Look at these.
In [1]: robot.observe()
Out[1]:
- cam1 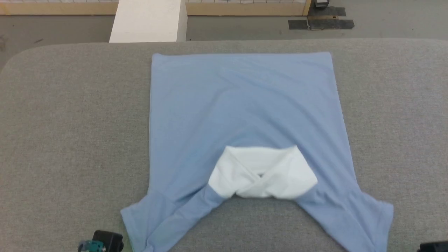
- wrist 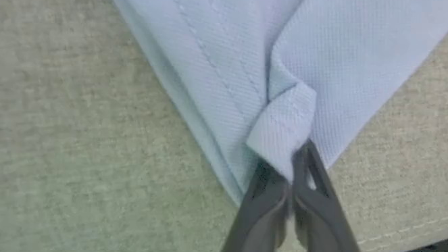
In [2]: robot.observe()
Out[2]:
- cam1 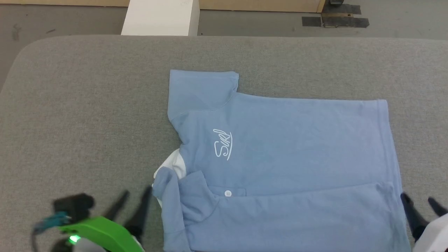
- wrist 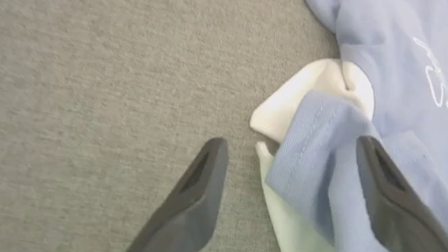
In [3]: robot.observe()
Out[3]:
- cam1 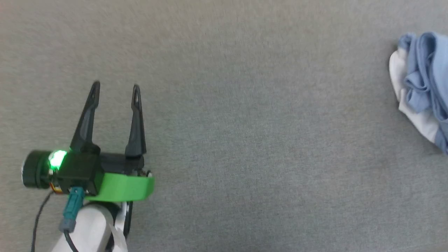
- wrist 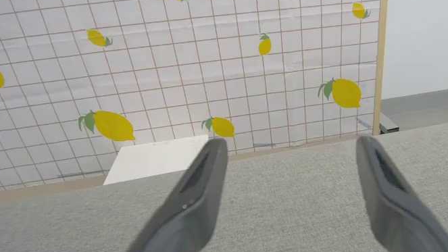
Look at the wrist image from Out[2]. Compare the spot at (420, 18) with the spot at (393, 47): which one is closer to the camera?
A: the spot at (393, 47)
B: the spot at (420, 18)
A
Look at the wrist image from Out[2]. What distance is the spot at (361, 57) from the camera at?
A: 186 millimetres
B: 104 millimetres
A
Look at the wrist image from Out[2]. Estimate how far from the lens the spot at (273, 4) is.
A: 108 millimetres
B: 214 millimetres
B
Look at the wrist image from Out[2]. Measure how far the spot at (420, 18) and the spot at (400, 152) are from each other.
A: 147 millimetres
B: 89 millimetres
A
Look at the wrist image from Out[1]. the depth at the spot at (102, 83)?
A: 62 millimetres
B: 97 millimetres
B
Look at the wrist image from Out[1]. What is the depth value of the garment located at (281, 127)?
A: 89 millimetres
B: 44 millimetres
A
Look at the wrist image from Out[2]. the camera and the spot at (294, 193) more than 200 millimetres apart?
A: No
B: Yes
A
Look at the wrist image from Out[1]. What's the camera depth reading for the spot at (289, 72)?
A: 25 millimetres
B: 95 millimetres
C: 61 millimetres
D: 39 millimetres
B
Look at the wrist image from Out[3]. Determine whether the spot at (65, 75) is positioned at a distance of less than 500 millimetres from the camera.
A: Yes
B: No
B
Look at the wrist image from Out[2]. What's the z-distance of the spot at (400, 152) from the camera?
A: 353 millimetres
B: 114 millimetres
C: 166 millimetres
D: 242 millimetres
C
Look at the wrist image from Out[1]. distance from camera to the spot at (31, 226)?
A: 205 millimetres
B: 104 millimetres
B
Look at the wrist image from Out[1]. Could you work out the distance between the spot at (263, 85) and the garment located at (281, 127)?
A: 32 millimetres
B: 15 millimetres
B
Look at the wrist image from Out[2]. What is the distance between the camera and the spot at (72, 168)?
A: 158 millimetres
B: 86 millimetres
A
